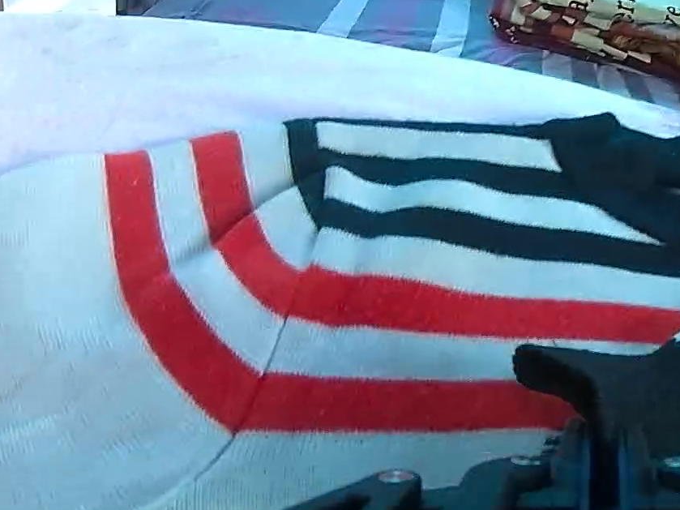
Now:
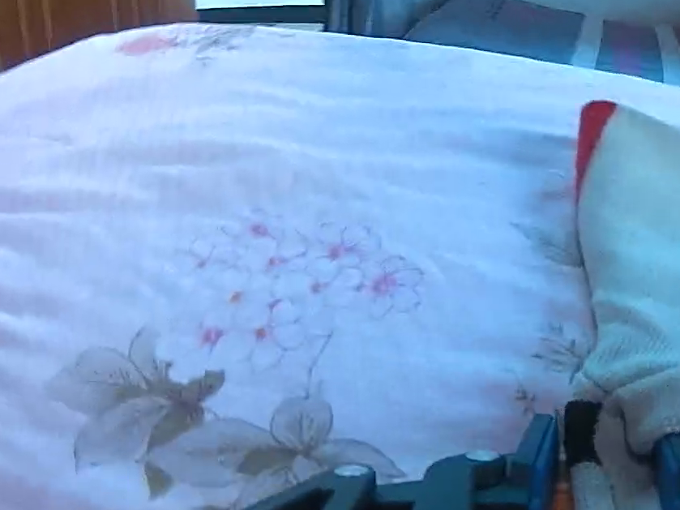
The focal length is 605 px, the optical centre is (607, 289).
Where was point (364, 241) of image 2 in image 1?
out of view
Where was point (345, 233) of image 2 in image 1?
out of view
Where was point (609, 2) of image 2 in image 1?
out of view
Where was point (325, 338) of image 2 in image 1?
out of view
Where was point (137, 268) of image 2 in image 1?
out of view
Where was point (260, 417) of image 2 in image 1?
out of view
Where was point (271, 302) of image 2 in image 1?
out of view
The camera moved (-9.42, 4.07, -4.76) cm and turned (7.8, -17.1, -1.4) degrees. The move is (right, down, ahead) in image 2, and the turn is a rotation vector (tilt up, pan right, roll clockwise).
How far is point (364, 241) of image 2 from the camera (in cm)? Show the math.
Same point in image 1: out of view, so can't triangulate
Estimated depth ≈ 20.1 cm
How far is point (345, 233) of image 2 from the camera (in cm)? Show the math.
Same point in image 1: out of view, so can't triangulate
Estimated depth ≈ 20.3 cm
